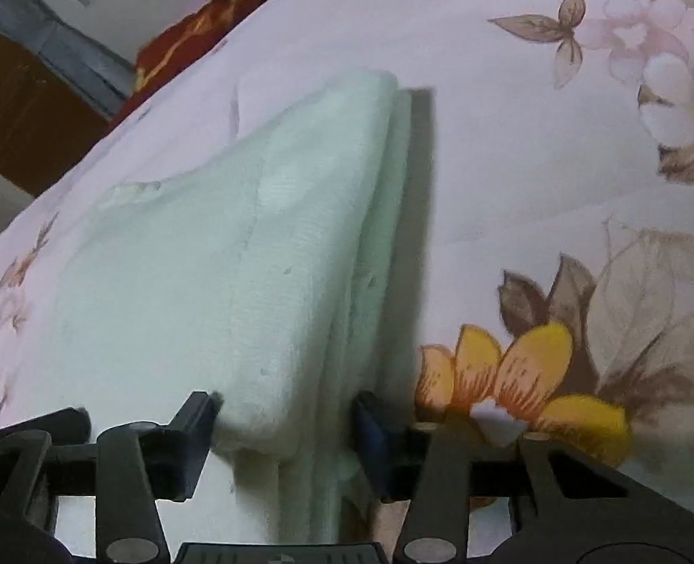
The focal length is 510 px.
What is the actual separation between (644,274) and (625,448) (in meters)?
0.05

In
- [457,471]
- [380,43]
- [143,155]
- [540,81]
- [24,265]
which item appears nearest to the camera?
[457,471]

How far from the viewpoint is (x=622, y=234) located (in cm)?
13.4

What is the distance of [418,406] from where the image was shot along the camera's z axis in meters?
0.15

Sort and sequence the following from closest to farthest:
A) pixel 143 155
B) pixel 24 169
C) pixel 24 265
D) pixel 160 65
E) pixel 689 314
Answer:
pixel 689 314, pixel 143 155, pixel 24 265, pixel 160 65, pixel 24 169

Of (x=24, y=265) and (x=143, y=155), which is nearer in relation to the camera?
(x=143, y=155)

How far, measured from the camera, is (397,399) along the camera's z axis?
15.1 centimetres

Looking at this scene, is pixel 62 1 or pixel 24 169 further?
pixel 24 169

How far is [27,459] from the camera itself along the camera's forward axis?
0.225 ft

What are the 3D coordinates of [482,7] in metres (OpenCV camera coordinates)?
(0.071, -0.134, 0.220)

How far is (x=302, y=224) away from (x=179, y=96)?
31.8cm

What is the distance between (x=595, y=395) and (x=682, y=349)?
27 millimetres

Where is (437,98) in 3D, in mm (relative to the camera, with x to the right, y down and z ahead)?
(41, -79, 208)

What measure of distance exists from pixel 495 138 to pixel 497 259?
0.170 ft

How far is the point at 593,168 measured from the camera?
0.15 metres

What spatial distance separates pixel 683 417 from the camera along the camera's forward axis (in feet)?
0.33

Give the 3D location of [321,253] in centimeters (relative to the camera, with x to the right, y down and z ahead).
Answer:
(-0.7, -0.8, 14.6)

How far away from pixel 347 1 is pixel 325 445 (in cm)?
29.0

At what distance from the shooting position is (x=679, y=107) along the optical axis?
0.445ft

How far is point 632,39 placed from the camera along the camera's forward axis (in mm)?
158

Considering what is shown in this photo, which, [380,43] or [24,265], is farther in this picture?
[24,265]

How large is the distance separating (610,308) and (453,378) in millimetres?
50

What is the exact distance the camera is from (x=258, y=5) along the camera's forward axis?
103.8 centimetres
